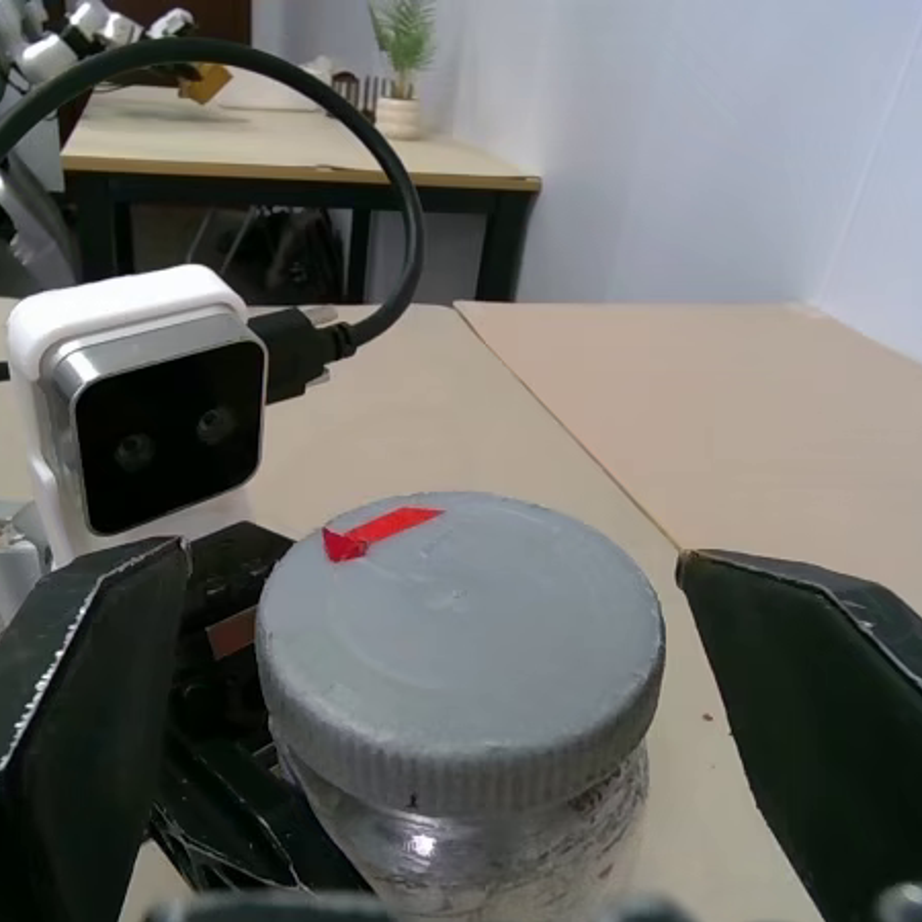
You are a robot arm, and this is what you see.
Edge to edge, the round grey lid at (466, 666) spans 4.7 cm.
